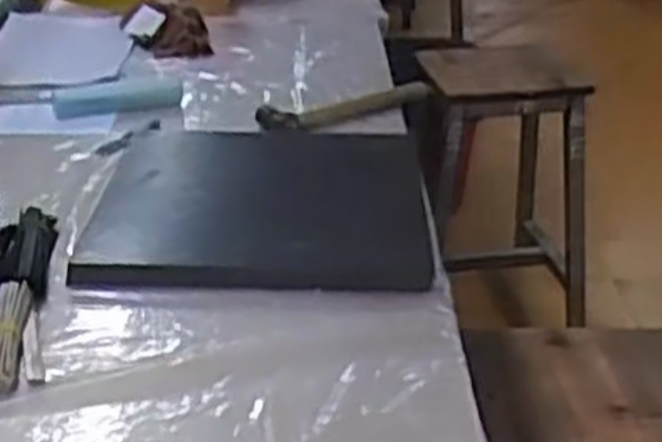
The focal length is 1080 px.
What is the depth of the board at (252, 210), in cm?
100.6
